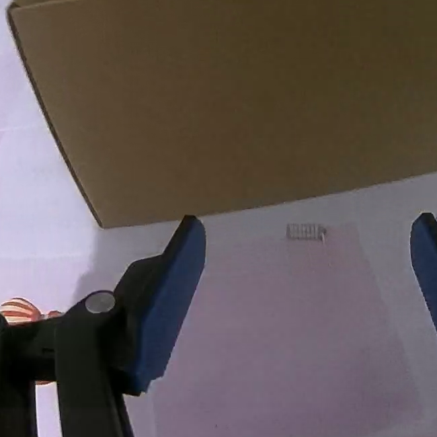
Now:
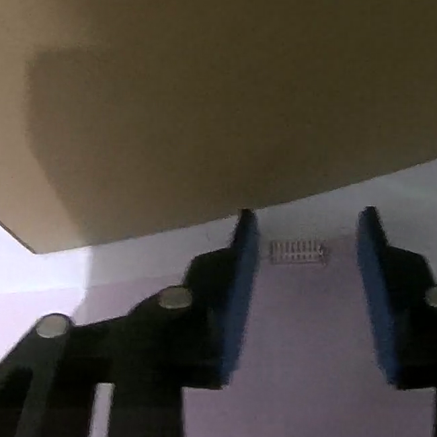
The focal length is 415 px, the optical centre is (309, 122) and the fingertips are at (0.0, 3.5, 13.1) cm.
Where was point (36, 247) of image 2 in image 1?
[104, 223]
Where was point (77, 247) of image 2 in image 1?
[136, 224]
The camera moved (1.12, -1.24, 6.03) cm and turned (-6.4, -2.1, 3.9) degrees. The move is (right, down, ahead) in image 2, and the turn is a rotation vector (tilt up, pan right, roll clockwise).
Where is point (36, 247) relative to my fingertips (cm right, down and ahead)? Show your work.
Match in image 1: (104, 223)
Lens distortion: too large to triangulate
Depth by eye: about 12.2 cm
Right of the camera: about -9.9 cm
Down from the camera: about 4.6 cm
Offset = (right, down, depth) - fingertips = (-9.9, 4.6, 12.2) - (0.0, 3.5, 13.1) = (-9.9, 1.1, -0.9) cm
Between the fingers? no
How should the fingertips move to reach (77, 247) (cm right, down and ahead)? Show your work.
Match in image 1: (136, 224)
Lens distortion: too large to triangulate
Depth by eye: about 12.8 cm
Right of the camera: about -8.4 cm
Down from the camera: about 4.5 cm
Offset = (right, down, depth) - fingertips = (-8.4, 4.5, 12.8) - (0.0, 3.5, 13.1) = (-8.4, 1.0, -0.3) cm
Between the fingers? no
